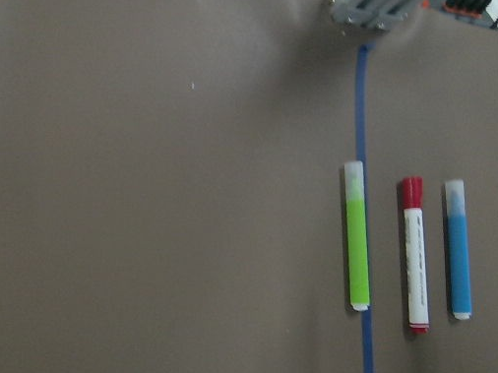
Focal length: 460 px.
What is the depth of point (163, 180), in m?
0.37
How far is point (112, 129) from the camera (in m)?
0.36
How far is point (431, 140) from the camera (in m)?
0.45
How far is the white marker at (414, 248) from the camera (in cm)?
41.8
